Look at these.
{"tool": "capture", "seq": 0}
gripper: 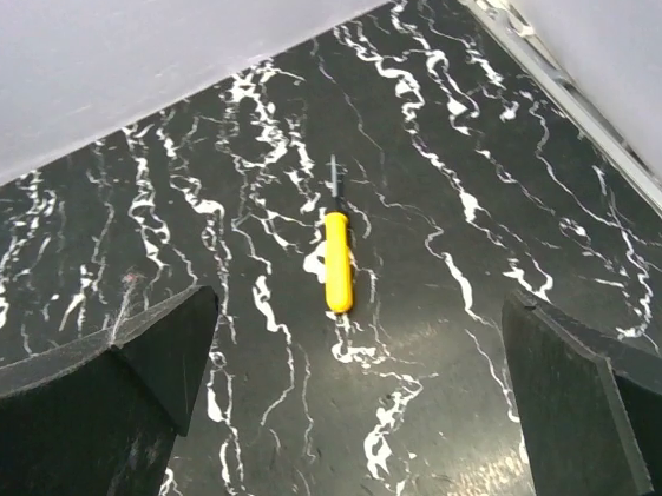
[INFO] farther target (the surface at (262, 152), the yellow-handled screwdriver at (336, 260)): surface at (262, 152)
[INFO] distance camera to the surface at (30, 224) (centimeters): 55
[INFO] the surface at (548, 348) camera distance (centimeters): 10
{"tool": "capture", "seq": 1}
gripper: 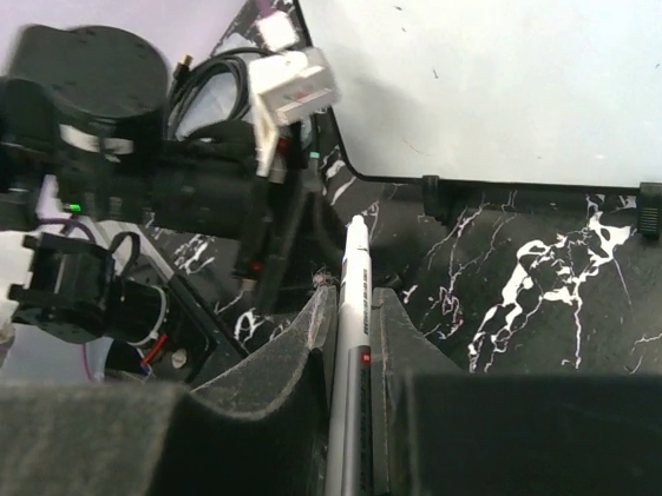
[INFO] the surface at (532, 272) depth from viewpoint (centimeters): 34
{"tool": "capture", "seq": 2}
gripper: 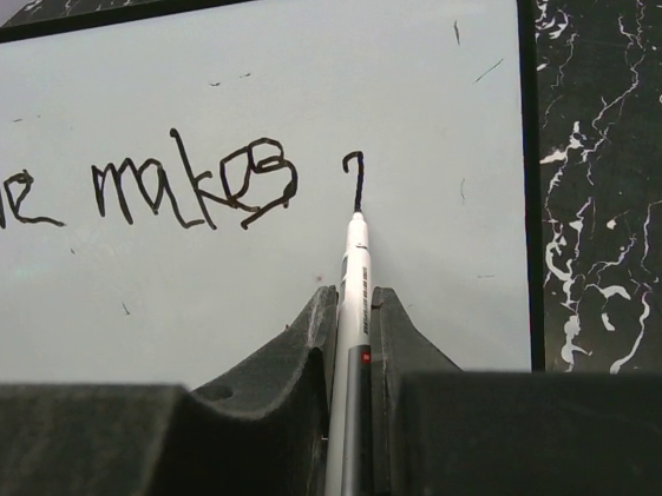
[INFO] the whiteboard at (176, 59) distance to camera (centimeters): 20
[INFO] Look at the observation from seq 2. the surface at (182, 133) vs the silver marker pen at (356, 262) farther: surface at (182, 133)
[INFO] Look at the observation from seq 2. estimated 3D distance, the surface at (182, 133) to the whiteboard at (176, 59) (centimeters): 3
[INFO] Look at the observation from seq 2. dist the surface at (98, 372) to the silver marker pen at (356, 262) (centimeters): 17
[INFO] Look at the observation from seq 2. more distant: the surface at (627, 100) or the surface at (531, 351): surface at (627, 100)
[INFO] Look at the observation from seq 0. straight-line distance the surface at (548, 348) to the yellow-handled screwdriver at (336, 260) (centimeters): 29
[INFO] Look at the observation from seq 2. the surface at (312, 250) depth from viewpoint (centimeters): 22
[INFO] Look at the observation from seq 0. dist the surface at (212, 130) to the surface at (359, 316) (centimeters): 28
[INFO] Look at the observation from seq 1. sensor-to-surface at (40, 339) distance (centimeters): 72
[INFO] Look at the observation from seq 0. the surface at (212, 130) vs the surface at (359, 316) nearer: surface at (359, 316)
